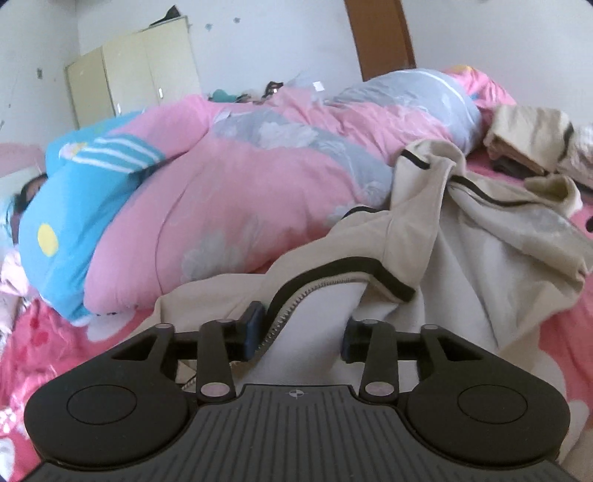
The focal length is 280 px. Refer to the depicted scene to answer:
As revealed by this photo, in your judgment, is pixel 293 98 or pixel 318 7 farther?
pixel 318 7

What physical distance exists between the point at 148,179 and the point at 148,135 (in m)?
0.080

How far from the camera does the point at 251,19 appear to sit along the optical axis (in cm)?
191.5

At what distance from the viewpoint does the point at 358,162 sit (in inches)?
17.54

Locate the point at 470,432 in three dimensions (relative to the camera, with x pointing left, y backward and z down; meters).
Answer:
(-0.039, -0.043, 0.043)

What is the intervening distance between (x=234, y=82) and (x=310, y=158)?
2.229 m

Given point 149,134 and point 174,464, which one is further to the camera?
point 149,134

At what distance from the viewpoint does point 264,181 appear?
1.333ft

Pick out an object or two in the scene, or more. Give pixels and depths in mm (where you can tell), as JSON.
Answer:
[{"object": "beige zip-up jacket", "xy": [463, 267]}, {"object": "cream wardrobe", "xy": [136, 78], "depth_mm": 1511}, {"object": "brown door", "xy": [381, 37], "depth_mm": 1883}, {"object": "blue cushion", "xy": [74, 207], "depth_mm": 325}, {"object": "pink bedsheet", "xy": [47, 334]}, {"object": "zipper", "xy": [282, 311]}]

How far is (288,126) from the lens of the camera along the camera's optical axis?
528 millimetres

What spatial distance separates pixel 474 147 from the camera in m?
0.632

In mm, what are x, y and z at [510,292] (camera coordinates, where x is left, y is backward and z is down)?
(-225, -227, 50)

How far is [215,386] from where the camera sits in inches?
2.49

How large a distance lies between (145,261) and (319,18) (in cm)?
286.0

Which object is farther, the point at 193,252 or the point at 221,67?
the point at 221,67

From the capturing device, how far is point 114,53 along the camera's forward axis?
4.391 feet

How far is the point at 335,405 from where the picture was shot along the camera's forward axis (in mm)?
59

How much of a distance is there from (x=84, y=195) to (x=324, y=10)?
9.460 feet
